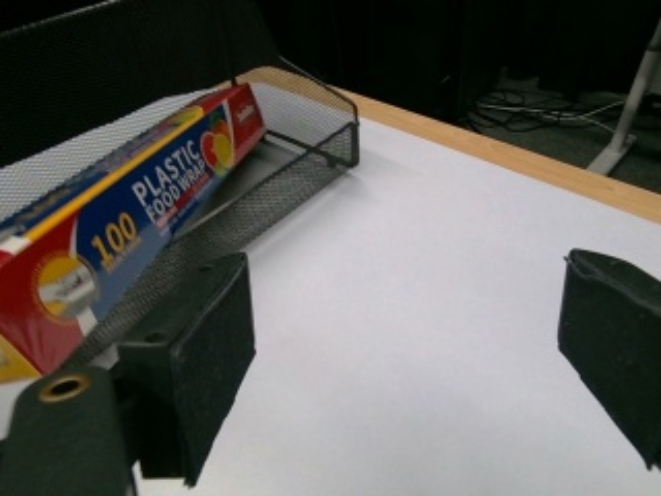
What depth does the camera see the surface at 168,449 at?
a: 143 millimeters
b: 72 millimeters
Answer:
b
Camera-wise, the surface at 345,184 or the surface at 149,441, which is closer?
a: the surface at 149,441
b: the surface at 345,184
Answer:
a
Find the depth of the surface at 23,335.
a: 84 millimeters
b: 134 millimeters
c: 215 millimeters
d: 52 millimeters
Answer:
c
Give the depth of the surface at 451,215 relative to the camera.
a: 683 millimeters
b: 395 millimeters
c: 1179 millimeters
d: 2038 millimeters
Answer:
b
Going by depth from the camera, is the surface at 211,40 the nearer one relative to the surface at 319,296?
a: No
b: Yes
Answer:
a
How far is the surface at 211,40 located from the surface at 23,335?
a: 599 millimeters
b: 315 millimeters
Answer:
b
